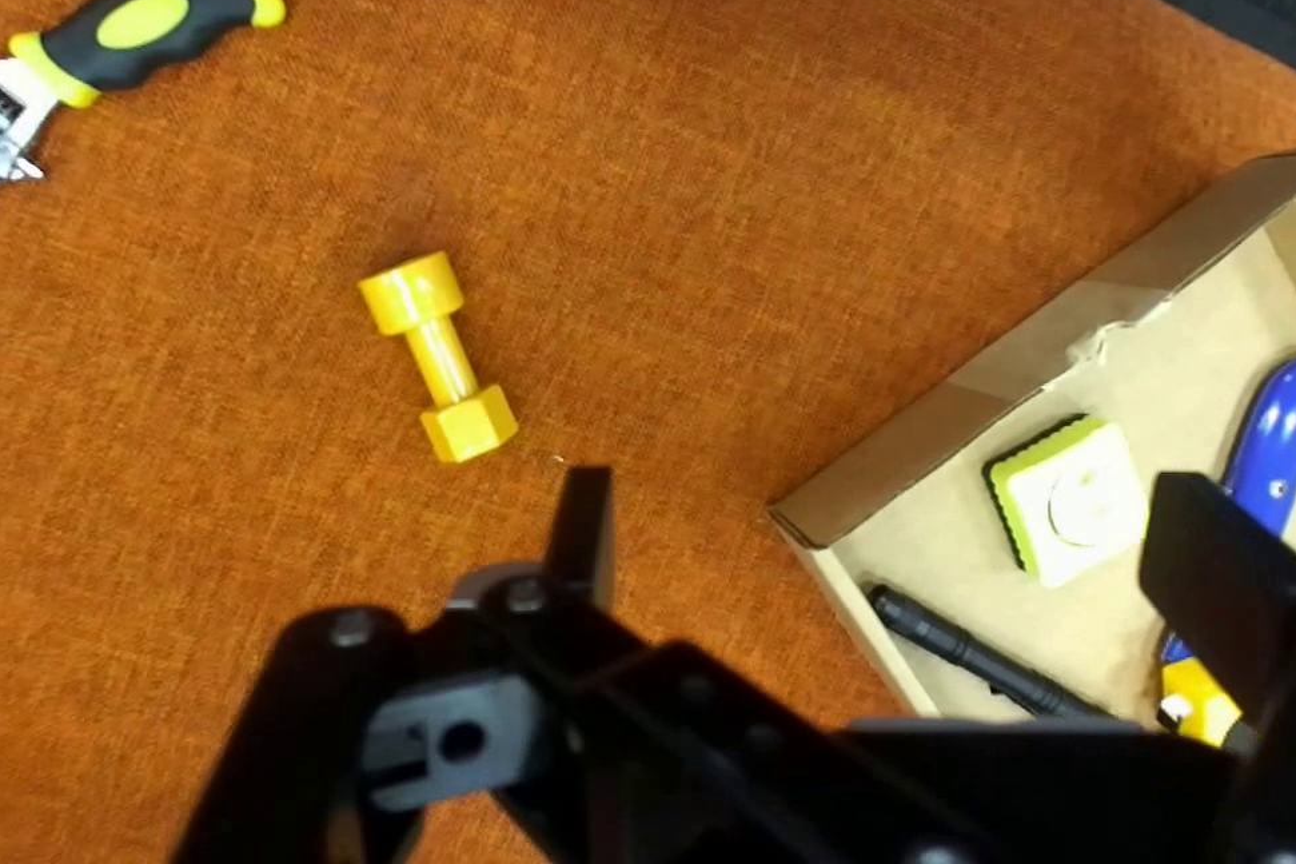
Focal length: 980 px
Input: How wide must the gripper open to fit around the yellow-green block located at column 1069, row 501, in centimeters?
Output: About 5.5 cm.
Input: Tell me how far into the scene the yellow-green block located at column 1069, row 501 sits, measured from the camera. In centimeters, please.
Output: About 37.7 cm.
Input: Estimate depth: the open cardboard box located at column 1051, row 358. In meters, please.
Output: About 0.347 m.
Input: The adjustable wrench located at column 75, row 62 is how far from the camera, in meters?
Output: About 0.298 m.
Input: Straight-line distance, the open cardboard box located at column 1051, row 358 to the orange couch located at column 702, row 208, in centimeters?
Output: About 13.6 cm.
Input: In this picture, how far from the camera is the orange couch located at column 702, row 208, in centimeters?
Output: About 35.7 cm.
